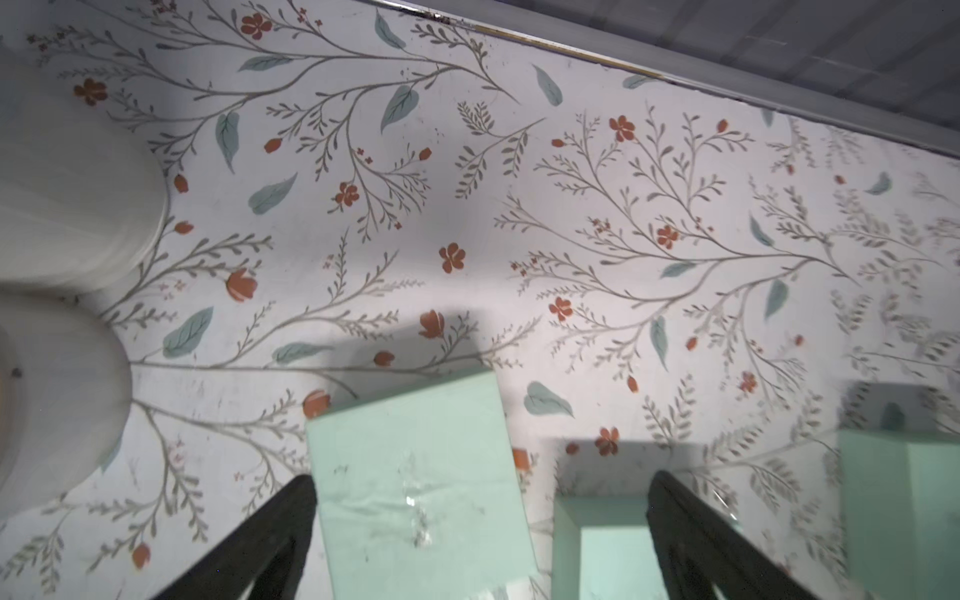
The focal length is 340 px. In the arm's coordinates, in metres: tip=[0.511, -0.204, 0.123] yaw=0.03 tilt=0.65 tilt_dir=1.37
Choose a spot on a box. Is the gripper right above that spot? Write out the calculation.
Box: pixel (411, 455)
Spot straight below the gripper: (454, 435)
Offset right in the picture ≈ -0.020 m
Offset up in the picture ≈ -0.007 m
Picture right, in the arm's axes = (cos(yaw), sin(yaw)) = (cos(0.03), sin(0.03)) = (1.000, 0.030)
Picture up, in the arm's axes = (-sin(yaw), cos(yaw)) = (-0.030, 1.000)
Move = offset right × picture right + offset up × picture up = -0.020 × (1.000, 0.030) + (-0.007) × (-0.030, 1.000) = (-0.020, -0.008) m
Target = tip + move = (0.511, -0.204) + (-0.020, -0.008) = (0.491, -0.212) m
Length of the move = √((-0.020)² + (-0.008)²) = 0.022 m
Lined up (within 0.02 m)? 0.022 ≥ 0.02, so no
